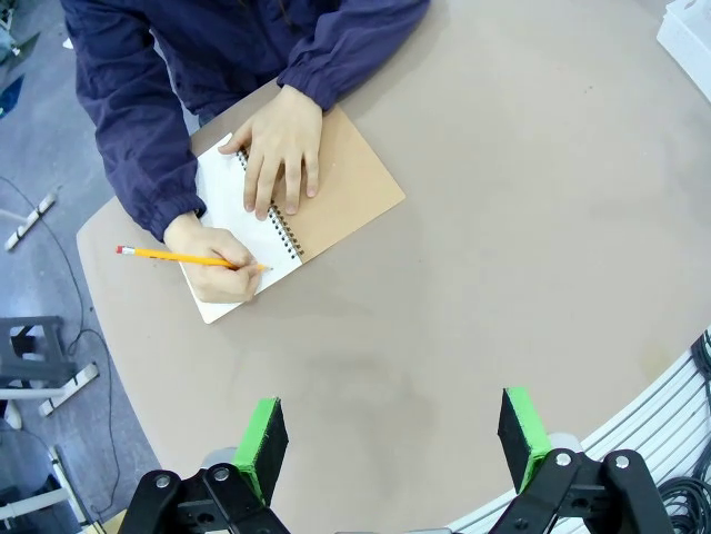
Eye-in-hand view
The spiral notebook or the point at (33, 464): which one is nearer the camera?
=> the spiral notebook
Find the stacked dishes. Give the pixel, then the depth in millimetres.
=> I can't spot any stacked dishes.
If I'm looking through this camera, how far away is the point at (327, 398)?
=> 429mm
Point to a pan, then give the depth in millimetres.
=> The camera can't see the pan from here.
